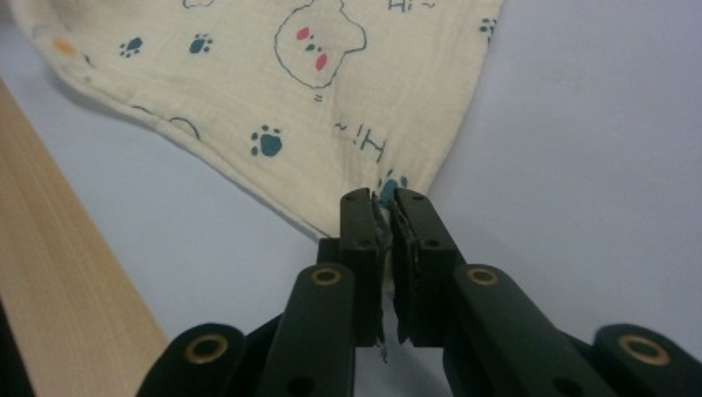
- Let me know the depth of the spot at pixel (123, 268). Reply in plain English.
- Seen from the camera, the spot at pixel (123, 268) lies at a depth of 0.145 metres.
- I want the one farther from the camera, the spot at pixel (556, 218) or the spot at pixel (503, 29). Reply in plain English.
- Comparing how far the spot at pixel (556, 218) and the spot at pixel (503, 29) are from the camera, the farther is the spot at pixel (503, 29).
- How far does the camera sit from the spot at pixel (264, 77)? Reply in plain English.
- From the viewpoint of this photo, the spot at pixel (264, 77) is 0.179 metres away.
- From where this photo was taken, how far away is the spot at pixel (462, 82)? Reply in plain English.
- The picture puts the spot at pixel (462, 82) at a depth of 0.153 metres.
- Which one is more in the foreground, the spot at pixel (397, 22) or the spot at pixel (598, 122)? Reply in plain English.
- Of the spot at pixel (397, 22) and the spot at pixel (598, 122), the lower depth value goes to the spot at pixel (598, 122).
